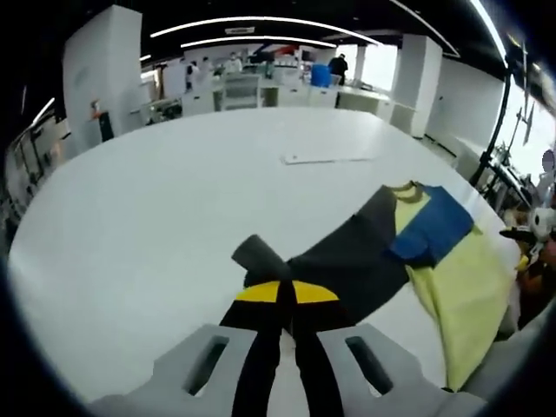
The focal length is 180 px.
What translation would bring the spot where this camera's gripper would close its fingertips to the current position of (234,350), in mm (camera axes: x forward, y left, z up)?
(-78, 15, 1)

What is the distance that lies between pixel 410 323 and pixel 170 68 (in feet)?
8.599

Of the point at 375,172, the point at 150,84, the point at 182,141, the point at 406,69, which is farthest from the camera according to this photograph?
the point at 406,69

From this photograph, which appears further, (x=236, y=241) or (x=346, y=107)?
(x=346, y=107)

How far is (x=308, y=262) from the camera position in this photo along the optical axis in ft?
0.768

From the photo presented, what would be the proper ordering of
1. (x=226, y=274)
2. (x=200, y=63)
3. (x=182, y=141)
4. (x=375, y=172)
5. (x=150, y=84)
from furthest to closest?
1. (x=200, y=63)
2. (x=150, y=84)
3. (x=182, y=141)
4. (x=375, y=172)
5. (x=226, y=274)

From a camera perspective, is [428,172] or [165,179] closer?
[165,179]

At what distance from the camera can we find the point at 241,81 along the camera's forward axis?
1.680m

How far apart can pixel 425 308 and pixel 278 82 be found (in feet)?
8.143

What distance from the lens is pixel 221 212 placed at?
299mm

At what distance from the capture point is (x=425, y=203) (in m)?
0.336

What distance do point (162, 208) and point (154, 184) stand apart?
0.106 m

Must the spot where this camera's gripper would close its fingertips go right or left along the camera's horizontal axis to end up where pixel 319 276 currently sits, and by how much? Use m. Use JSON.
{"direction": "right", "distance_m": 0.045}

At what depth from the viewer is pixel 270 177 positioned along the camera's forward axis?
378 mm

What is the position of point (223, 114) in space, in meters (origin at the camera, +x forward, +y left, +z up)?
(0.770, 0.296, 0.436)

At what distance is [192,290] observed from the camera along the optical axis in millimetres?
200

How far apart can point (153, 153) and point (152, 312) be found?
0.507 metres

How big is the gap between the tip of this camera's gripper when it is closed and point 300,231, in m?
0.156

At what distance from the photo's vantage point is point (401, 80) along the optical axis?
278.2 cm

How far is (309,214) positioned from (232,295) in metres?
0.177

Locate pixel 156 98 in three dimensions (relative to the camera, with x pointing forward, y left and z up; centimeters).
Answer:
(163.0, 165.1, 137.0)

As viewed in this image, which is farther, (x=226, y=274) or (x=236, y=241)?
(x=236, y=241)

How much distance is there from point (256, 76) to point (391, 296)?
2186 mm

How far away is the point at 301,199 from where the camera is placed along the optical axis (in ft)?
1.090

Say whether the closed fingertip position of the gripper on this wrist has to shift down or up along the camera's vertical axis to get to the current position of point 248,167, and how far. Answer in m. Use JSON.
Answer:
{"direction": "up", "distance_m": 0.137}

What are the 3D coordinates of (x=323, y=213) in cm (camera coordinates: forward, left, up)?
(31.0, -6.5, -1.3)

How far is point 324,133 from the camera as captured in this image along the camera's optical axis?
0.595m
